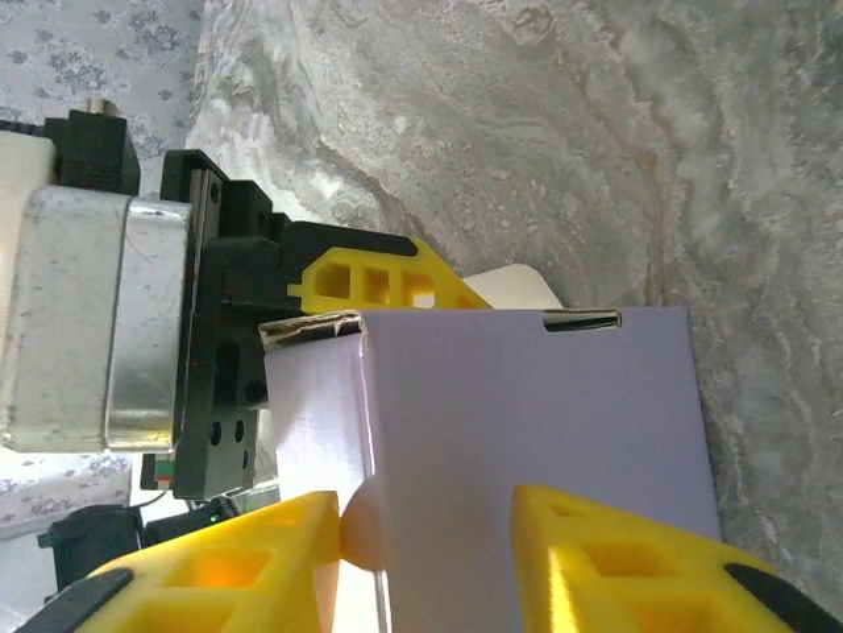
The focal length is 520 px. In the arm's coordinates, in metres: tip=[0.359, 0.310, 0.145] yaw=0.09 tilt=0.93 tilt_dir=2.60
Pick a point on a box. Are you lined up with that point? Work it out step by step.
Box: pixel (419, 414)
Going straight down, the gripper lands at: (446, 506)
Gap right in the image ≈ -0.005 m
Gap up in the image ≈ 0.018 m
Image right, in the arm's axes = (cos(yaw), sin(yaw)) = (cos(0.09), sin(0.09)) = (0.996, 0.090)
Image up, in the arm's axes = (-sin(yaw), cos(yaw)) = (-0.090, 0.996)
Move = gap right × image right + gap up × image up = -0.005 × (0.996, 0.090) + 0.018 × (-0.090, 0.996) = (-0.007, 0.017) m
New position = tip + move = (0.359, 0.310) + (-0.007, 0.017) = (0.352, 0.327) m
Length of the move = √((-0.007)² + 0.017²) = 0.018 m
Lined up (within 0.02 m)? 0.018 < 0.02, so yes
